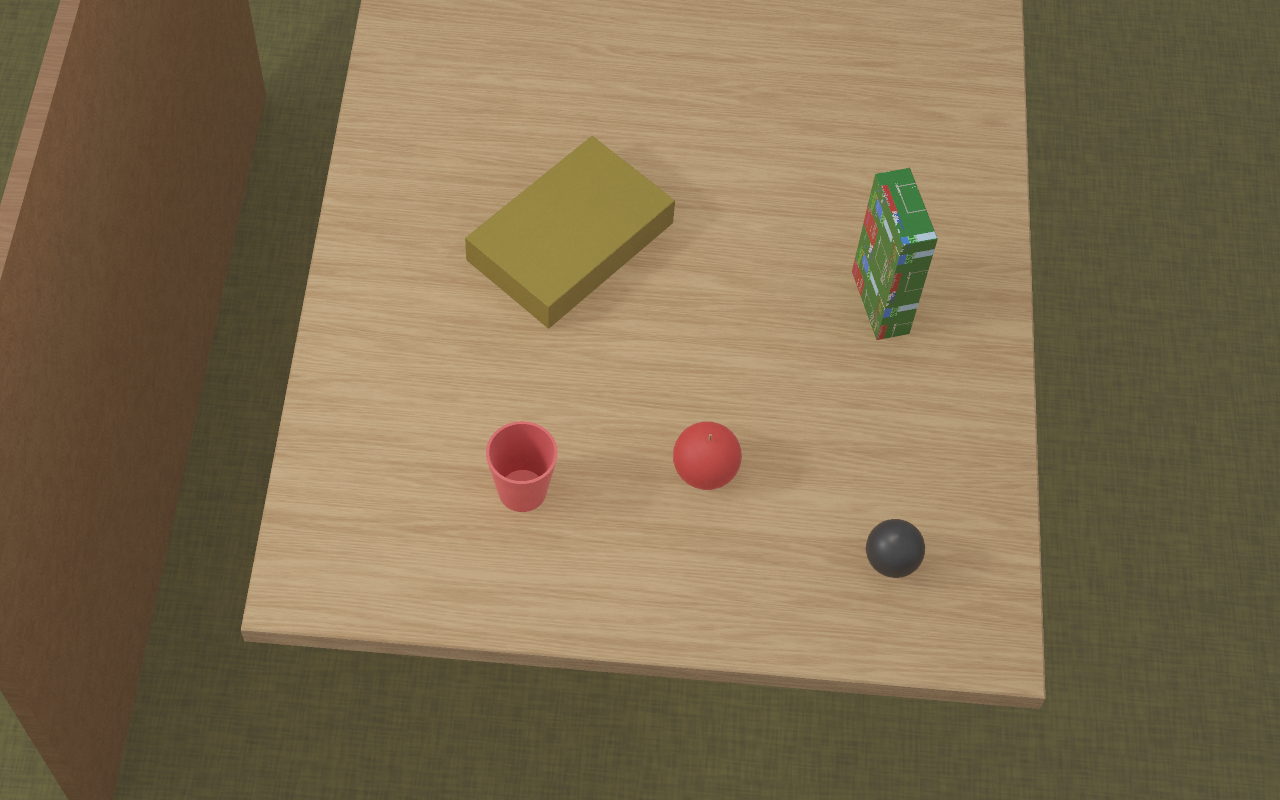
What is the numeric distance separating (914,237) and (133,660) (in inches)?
45.90

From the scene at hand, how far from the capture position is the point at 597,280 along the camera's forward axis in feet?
6.76

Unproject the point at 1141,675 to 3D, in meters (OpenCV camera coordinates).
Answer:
(0.651, 0.358, 2.575)

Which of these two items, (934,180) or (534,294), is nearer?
(534,294)

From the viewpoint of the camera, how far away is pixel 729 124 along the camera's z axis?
2.19m

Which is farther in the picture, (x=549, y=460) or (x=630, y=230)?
(x=630, y=230)

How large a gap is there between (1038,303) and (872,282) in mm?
900

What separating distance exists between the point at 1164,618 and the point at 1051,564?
0.16 meters

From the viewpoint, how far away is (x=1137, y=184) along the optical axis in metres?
2.98

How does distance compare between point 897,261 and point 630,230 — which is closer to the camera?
point 897,261

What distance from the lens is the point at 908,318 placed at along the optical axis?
2032 millimetres

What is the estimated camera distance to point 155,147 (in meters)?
2.37

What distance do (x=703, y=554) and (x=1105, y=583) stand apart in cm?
91.4

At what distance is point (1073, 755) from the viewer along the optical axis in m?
2.52

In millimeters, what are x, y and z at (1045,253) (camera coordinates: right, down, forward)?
(595, -215, 2909)

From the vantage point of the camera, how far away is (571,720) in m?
2.51

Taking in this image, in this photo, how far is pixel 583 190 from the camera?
2085 mm

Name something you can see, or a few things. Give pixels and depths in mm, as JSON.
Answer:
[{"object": "cup", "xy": [521, 464], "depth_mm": 1949}, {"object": "ball", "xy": [895, 548], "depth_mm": 1875}]
